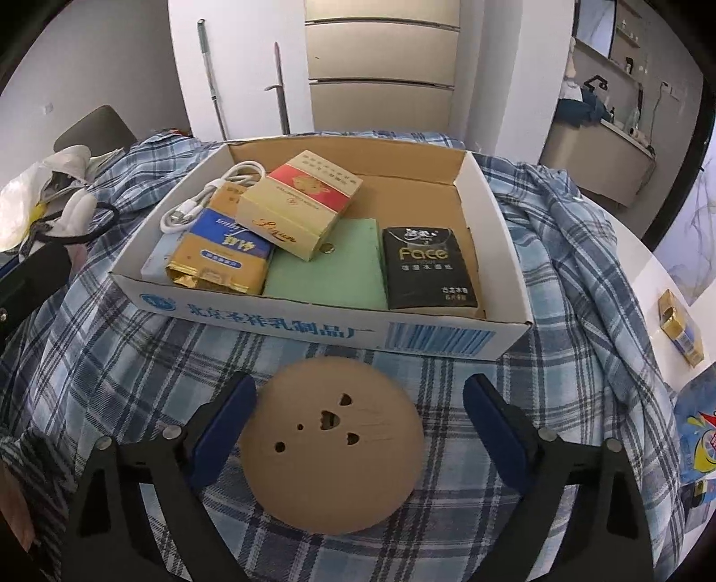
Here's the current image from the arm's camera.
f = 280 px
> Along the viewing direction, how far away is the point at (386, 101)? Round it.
Around 80 cm
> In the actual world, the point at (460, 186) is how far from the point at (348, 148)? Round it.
Around 11 cm
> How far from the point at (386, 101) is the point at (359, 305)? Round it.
Around 97 cm
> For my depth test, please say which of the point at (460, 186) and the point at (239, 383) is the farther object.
The point at (460, 186)
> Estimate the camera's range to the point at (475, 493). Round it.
Around 10 cm
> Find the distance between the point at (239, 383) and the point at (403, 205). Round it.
Around 18 cm
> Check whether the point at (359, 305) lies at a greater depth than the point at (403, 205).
No
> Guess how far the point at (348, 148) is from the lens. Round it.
Around 23 cm
